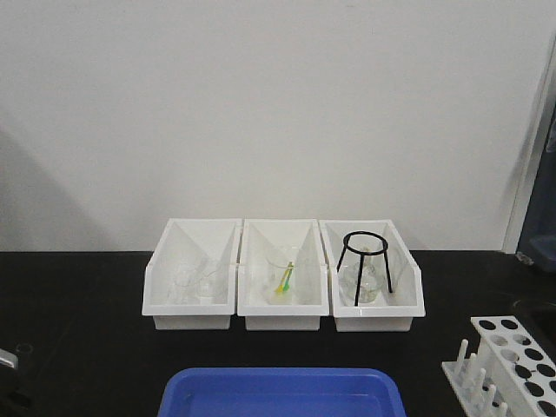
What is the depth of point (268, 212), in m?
0.967
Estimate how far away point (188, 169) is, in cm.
91.9
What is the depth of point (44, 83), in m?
0.845
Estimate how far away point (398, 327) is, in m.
0.756
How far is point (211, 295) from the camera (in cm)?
84.5
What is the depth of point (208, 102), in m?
0.860
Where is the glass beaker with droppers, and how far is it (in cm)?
(283, 266), 92.1 cm
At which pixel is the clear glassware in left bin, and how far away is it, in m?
(191, 285), 0.858 m
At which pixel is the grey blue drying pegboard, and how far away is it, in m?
(538, 239), 0.948 m
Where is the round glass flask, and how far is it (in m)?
(369, 291), 0.839 m
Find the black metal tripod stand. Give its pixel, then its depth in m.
(346, 241), 0.898 m
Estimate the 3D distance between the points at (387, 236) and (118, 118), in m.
0.604
